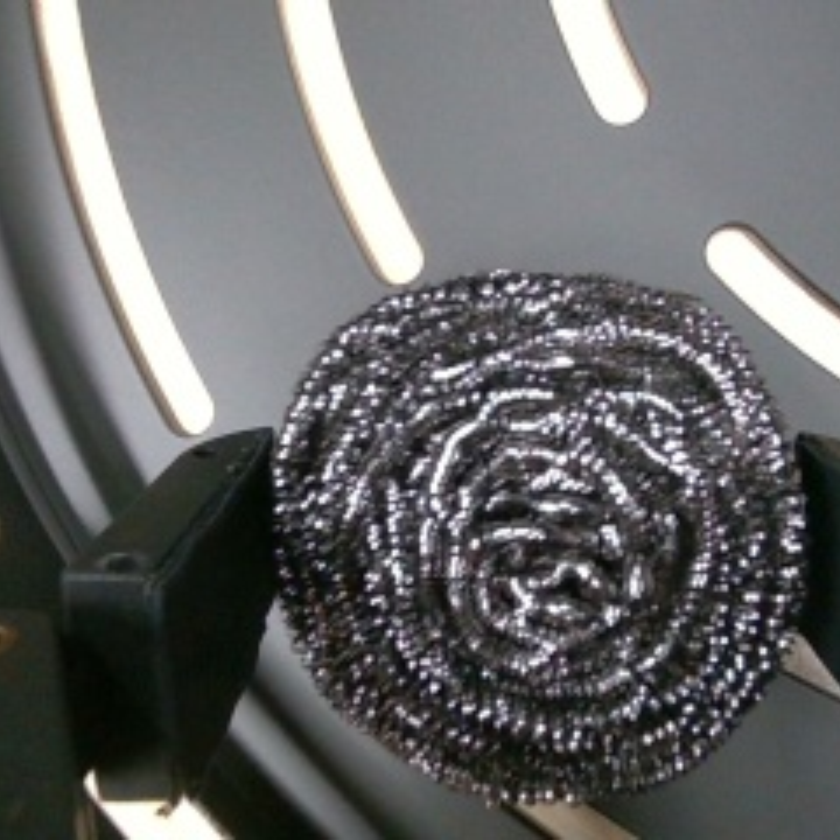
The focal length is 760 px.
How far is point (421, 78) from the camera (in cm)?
11.7
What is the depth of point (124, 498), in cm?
12.2
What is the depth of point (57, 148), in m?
0.123
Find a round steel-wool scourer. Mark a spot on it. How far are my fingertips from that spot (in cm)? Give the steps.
Where the fingertips would meet: at (513, 463), depth ≈ 11.2 cm
Round steel-wool scourer: at (540, 502), depth ≈ 6.8 cm
Forward = object depth - fingertip depth = 6.8 - 11.2 = -4.4 cm
Right of the fingertips ≈ -0.1 cm
Down from the fingertips ≈ 0.1 cm
Total distance = √(forward² + right² + down²) = √((-4.4)² + (-0.1)² + 0.1²) = 4.4 cm
